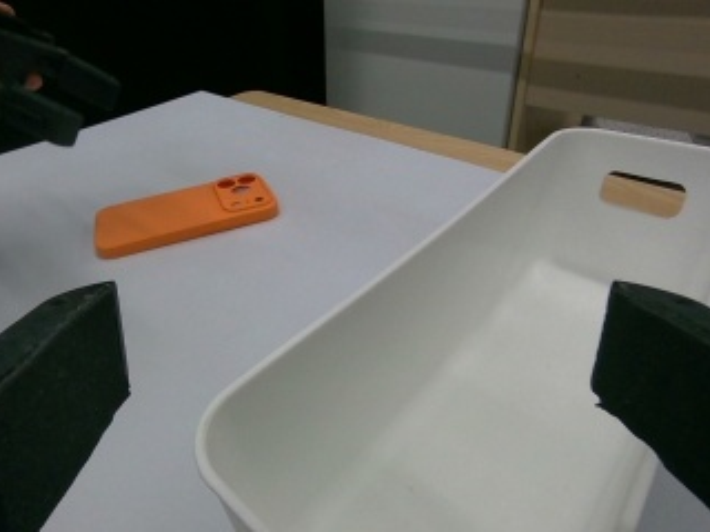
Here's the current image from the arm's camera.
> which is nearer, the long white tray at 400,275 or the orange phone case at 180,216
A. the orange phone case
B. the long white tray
B
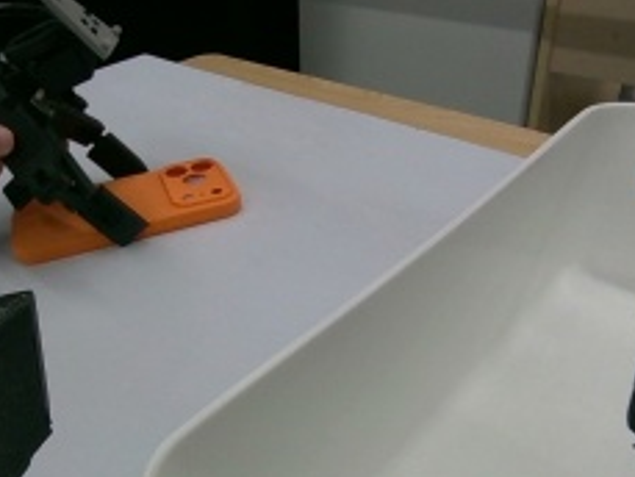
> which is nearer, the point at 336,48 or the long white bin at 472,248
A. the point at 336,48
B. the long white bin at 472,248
B
